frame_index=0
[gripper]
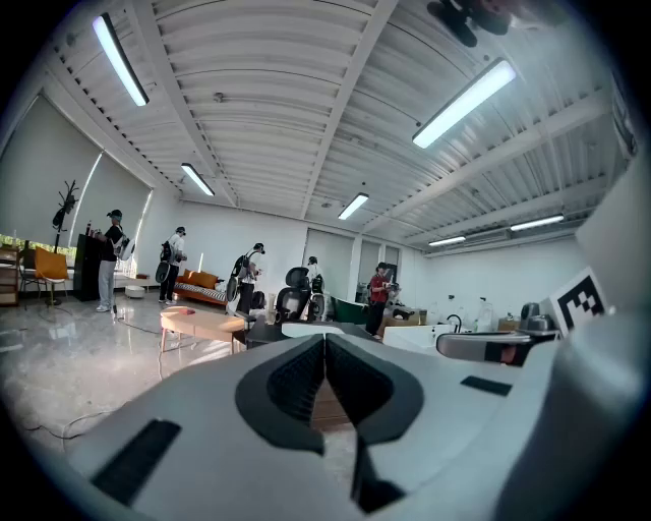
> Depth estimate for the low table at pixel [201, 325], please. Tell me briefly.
1.24 m or so.
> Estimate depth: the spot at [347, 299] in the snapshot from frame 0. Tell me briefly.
About 4.67 m from the camera.
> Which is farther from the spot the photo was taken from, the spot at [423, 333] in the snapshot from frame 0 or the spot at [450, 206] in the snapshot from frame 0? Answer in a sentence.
The spot at [450, 206] in the snapshot from frame 0 is further away.
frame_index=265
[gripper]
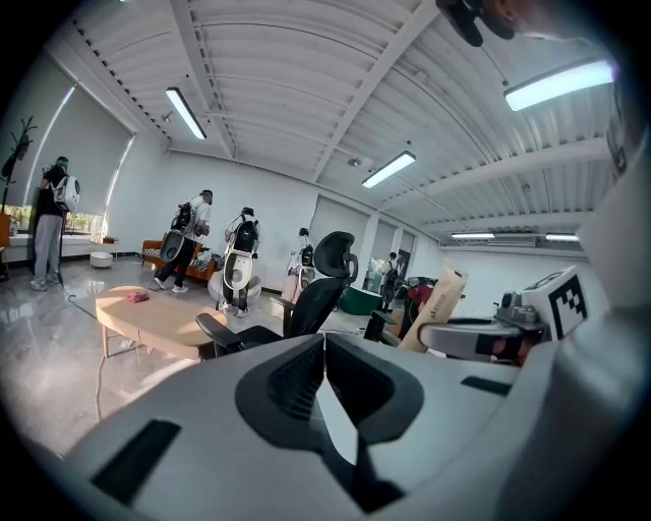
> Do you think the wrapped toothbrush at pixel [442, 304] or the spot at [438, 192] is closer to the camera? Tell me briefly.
the wrapped toothbrush at pixel [442, 304]
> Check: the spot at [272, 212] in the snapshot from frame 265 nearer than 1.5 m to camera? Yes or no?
No
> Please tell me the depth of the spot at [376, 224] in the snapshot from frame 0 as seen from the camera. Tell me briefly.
3.94 m from the camera.
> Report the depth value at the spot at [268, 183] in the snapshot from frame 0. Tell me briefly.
About 2.90 m from the camera.
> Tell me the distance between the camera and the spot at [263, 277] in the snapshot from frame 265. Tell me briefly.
Depth: 3.29 m.
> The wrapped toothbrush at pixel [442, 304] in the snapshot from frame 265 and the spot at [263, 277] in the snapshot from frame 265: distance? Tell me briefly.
That's roughly 3.50 m.
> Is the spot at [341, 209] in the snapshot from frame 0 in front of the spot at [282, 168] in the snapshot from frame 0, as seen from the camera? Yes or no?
No
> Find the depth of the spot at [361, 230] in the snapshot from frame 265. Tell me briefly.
Somewhere near 4.03 m.
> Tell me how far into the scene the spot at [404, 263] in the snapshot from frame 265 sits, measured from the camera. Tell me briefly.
About 4.51 m.
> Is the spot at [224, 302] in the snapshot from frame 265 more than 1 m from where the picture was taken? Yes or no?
Yes
